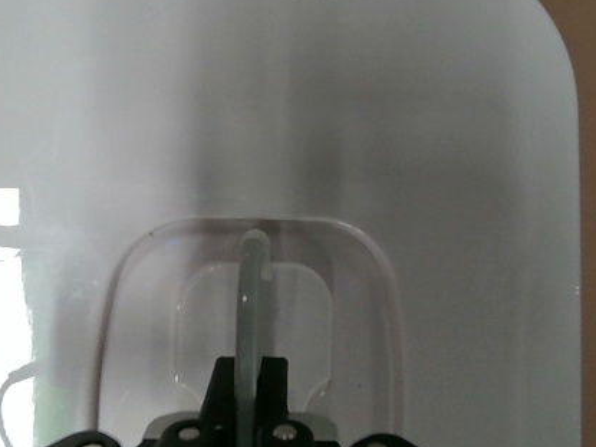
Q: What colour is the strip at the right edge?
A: Brown
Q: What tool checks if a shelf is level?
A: A spirit level
Q: Can you tell how far the spot at column 39, row 97 is from the camera?
A: 17.2 centimeters
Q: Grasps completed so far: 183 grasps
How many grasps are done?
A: 183 grasps
Q: Estimate the distance between the camera and the spot at column 36, row 118.
A: 17.3 centimeters
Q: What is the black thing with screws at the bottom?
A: Part of the gripper
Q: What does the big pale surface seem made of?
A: Shiny plastic
